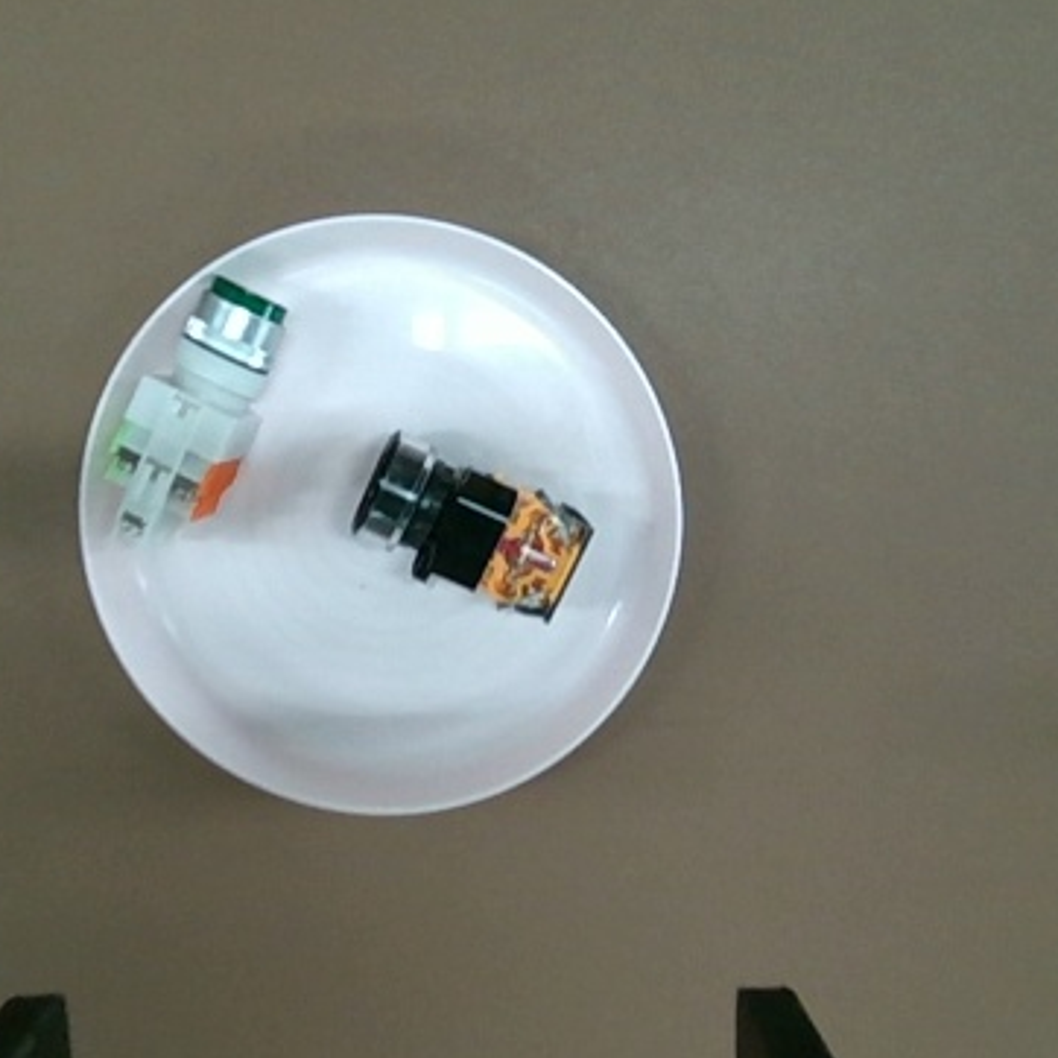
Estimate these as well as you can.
### Can you estimate how wide the plate located at [381, 740] actually is?
Approx. 185 mm

### Length of the straight line joining the plate located at [381, 740] and the switch located at [474, 524]?
Approx. 87 mm

